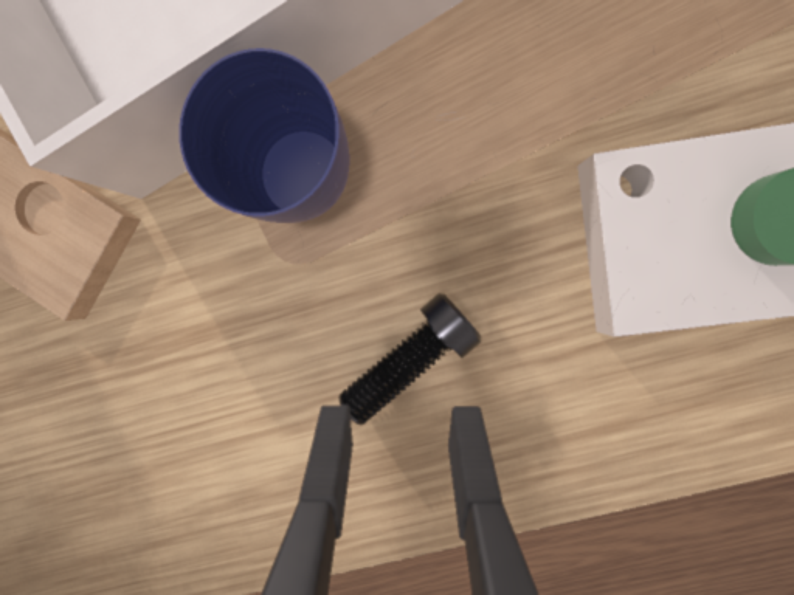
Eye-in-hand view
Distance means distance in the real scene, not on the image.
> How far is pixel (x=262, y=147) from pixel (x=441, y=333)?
12.8 cm
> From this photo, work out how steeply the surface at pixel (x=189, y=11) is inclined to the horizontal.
0°
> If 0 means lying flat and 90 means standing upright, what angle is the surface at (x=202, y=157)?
88°
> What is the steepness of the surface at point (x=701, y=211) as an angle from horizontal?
0°
